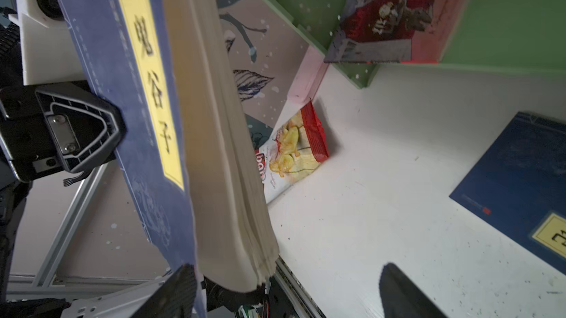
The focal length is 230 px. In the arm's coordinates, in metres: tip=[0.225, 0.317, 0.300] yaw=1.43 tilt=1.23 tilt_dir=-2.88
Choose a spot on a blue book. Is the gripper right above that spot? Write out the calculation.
Blue book: pixel (538, 187)
Spot straight below the gripper: (479, 298)
Error right in the image ≈ 0.092 m
Error up in the image ≈ 0.093 m
Image right, in the arm's axes = (cos(yaw), sin(yaw)) = (cos(1.43), sin(1.43)) = (0.140, 0.990)
Image up, in the arm's axes = (-sin(yaw), cos(yaw)) = (-0.990, 0.140)
Move = error right · image right + error up · image up = 0.092 · (0.140, 0.990) + 0.093 · (-0.990, 0.140) = (-0.079, 0.104) m
Target = tip + move = (0.225, 0.317) + (-0.079, 0.104) = (0.146, 0.421) m
Distance to move = √((-0.079)² + 0.104²) = 0.131 m
Lined up (within 0.02 m)? 0.131 ≥ 0.02, so no
